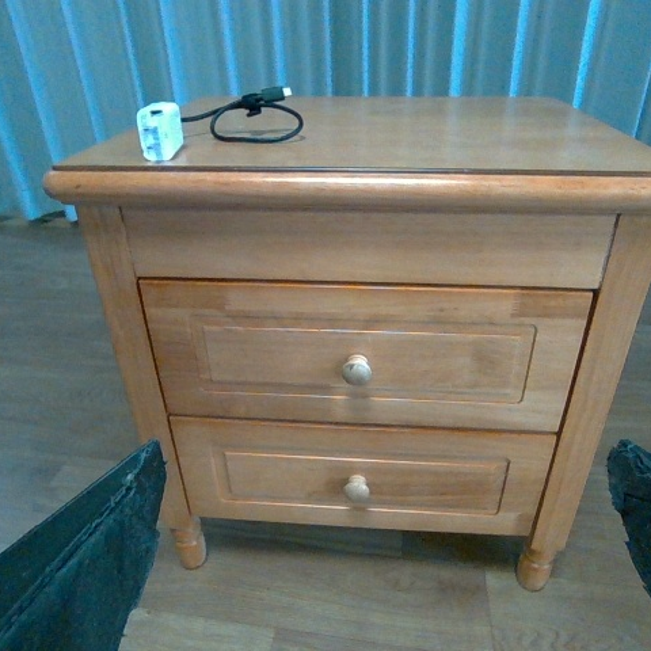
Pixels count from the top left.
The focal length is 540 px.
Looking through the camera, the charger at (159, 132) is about 391 millimetres away.
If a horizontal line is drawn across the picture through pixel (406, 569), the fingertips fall above it.
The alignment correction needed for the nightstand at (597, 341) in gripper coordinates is 208 millimetres to the right and 158 millimetres down.
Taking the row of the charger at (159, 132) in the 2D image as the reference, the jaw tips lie below it.
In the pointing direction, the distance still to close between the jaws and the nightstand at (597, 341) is 304 millimetres.
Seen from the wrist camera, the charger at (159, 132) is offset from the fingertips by 135 millimetres to the left.
